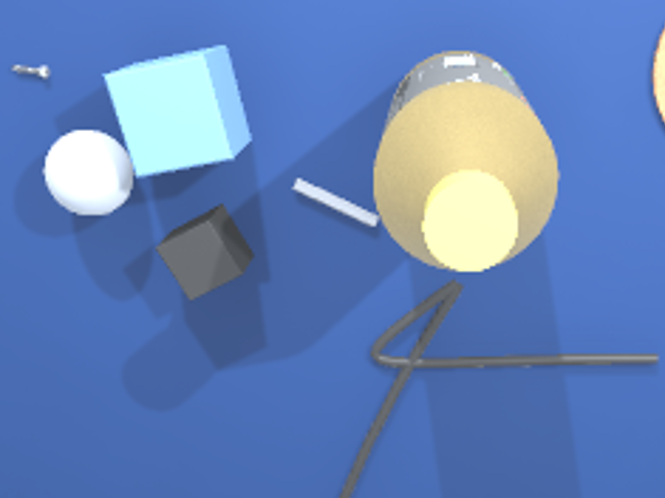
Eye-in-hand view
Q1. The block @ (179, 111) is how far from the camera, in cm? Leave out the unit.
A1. 40.9

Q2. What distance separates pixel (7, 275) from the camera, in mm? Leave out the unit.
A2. 500

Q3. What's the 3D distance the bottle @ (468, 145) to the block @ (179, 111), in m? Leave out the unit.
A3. 0.166

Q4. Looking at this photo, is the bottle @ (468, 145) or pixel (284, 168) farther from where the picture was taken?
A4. pixel (284, 168)

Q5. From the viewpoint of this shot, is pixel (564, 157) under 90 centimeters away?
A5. yes

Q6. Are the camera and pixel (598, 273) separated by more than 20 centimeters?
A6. yes

